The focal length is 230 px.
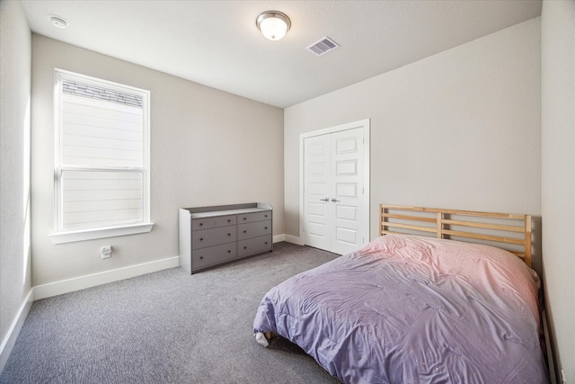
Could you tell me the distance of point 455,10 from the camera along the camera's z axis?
205cm

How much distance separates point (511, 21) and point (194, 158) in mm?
3971

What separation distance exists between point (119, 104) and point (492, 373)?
13.2ft

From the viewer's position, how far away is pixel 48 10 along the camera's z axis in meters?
2.06

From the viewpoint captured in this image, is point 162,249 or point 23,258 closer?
point 23,258

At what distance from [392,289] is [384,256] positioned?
77 cm

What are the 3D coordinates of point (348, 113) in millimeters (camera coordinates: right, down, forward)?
(971, -1252, 3707)

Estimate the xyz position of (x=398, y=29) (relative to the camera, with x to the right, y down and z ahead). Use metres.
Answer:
(1.10, -1.62, 2.30)

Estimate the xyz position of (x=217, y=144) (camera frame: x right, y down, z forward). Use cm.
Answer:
(-115, -79, 382)

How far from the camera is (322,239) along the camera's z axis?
13.6 feet

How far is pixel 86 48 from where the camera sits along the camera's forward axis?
2.65 meters

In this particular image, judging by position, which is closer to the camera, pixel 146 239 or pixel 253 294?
pixel 253 294

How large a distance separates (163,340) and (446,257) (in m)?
2.52

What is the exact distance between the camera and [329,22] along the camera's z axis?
2.21 metres

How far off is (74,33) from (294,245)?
4.09 m

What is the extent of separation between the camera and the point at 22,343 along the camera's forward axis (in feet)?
5.74

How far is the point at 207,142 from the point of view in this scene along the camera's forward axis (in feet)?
12.1

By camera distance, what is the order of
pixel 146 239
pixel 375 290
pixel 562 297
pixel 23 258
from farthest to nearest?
pixel 146 239
pixel 23 258
pixel 375 290
pixel 562 297

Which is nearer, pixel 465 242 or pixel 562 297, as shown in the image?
pixel 562 297

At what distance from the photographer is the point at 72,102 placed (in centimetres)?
262

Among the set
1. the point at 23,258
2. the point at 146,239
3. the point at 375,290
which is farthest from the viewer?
the point at 146,239

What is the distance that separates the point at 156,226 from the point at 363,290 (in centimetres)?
284

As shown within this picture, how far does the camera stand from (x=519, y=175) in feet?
7.45
